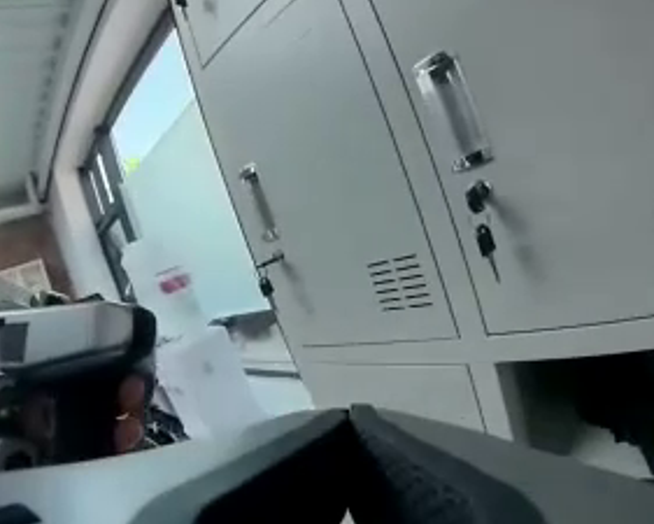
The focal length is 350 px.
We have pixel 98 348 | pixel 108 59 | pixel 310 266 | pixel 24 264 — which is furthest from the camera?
pixel 24 264

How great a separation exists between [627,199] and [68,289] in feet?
13.826

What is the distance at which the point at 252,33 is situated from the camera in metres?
0.387

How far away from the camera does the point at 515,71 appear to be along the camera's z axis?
0.232 m

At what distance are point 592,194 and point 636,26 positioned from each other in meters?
0.131

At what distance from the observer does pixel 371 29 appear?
0.294m

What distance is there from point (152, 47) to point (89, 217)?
1900mm

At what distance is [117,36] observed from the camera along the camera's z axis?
1.615 meters

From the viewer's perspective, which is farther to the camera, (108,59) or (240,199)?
(108,59)

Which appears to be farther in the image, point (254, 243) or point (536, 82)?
point (254, 243)

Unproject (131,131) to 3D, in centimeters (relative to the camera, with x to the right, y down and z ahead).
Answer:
(-140.2, -90.0, 224.0)

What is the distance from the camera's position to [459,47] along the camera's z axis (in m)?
0.252

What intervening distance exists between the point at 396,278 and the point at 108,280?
3.409 metres

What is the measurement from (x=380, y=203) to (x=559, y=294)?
192mm

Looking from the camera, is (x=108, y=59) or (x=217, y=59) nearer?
(x=217, y=59)

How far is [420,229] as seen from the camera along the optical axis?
337mm

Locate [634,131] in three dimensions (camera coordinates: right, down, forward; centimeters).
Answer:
(22.3, -9.1, 19.2)

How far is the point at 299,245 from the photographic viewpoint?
0.453 m

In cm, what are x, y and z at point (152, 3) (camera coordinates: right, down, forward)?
(-95.6, -134.9, 149.6)

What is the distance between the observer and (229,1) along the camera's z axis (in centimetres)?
39.3

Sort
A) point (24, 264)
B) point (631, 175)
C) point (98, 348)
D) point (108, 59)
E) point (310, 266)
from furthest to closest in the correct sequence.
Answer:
point (24, 264)
point (108, 59)
point (310, 266)
point (631, 175)
point (98, 348)

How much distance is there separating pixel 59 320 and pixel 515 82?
33.5 cm

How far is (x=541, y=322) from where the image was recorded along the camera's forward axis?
0.288 m
